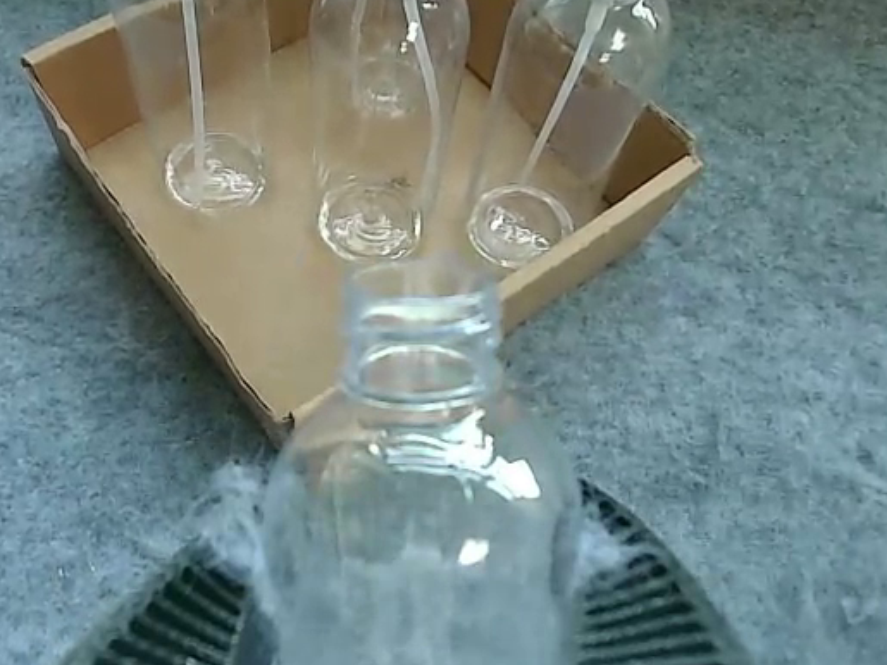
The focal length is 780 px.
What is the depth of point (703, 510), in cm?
23.5
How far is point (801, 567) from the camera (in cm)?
22.9
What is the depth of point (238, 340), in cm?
25.2
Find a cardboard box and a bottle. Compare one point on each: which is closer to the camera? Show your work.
Cardboard box: pixel (250, 274), depth ≈ 26.2 cm
Bottle: pixel (586, 42), depth ≈ 18.3 cm
Comparison: 18.3 < 26.2
Closer to the camera: bottle
